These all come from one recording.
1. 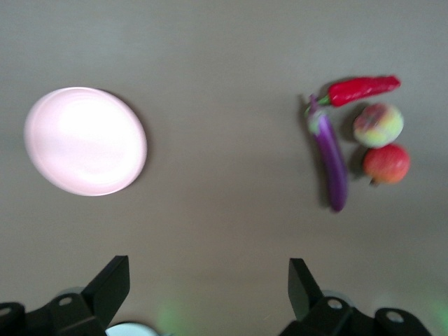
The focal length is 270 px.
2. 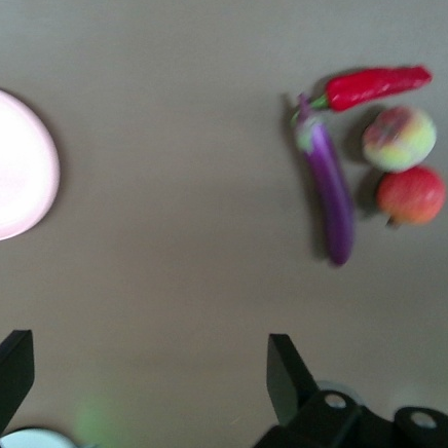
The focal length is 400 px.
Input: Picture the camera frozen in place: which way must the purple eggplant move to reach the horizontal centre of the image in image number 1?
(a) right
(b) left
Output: b
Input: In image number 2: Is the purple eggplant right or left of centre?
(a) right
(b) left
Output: a
